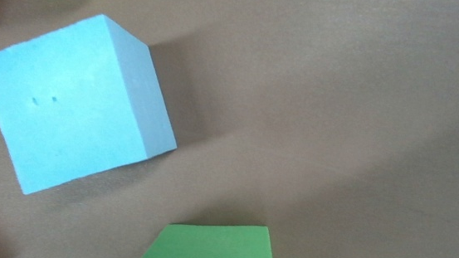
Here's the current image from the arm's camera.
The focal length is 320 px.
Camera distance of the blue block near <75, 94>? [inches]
5.2 inches
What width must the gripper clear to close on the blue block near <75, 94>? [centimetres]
7.9 centimetres
